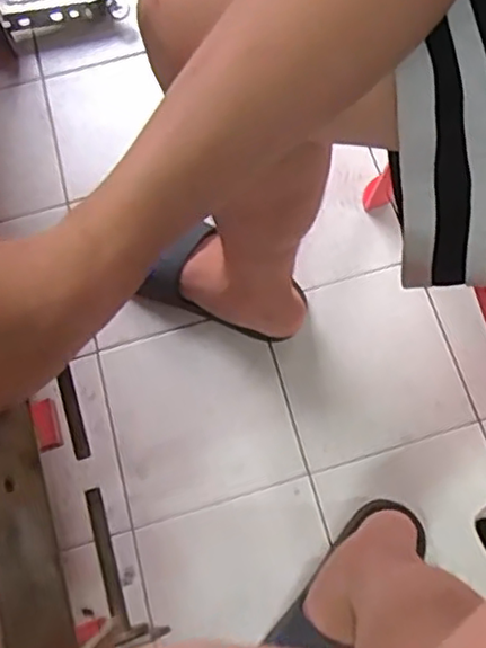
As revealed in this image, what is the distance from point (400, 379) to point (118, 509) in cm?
34.2

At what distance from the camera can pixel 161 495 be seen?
2.664 ft

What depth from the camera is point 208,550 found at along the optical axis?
0.793m

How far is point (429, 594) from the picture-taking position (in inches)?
18.71

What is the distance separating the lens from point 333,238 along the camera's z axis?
84.8 centimetres

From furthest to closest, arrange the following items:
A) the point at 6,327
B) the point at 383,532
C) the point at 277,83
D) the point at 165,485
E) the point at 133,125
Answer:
the point at 133,125, the point at 165,485, the point at 383,532, the point at 277,83, the point at 6,327

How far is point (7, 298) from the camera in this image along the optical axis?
263 millimetres

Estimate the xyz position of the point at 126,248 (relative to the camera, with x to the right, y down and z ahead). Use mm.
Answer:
(-46, -31, 284)

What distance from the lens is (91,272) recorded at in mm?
278

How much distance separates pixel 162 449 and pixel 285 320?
196mm

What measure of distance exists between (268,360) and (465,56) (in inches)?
20.59

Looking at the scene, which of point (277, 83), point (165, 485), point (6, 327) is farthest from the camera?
point (165, 485)

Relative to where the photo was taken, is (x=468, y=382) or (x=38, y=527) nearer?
(x=38, y=527)

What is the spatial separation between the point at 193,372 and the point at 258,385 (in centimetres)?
7.6

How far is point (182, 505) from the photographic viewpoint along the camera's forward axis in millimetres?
808

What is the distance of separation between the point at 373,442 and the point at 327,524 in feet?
0.329

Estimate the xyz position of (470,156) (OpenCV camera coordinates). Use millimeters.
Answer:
(132, -97, 398)

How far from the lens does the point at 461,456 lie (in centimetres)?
81.1

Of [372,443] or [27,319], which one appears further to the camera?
[372,443]

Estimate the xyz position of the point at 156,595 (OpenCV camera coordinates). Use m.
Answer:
(-0.088, 0.270, 0.782)

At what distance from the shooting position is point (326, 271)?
0.849 metres

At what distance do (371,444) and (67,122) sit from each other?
582 millimetres
